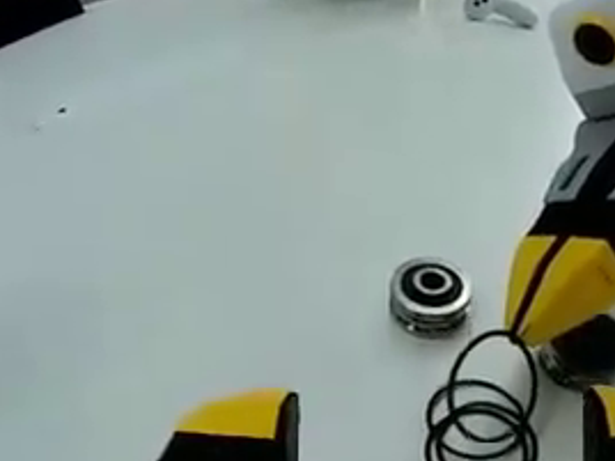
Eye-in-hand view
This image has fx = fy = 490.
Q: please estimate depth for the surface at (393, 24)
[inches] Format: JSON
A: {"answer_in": 27.2}
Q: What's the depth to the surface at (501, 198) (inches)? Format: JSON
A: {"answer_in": 12.6}
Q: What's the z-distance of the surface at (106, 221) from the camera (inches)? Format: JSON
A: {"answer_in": 12.9}
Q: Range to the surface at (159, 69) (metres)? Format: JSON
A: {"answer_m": 0.560}
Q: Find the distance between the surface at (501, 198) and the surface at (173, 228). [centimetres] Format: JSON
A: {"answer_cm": 22.7}
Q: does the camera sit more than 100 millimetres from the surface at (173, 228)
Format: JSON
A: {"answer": true}
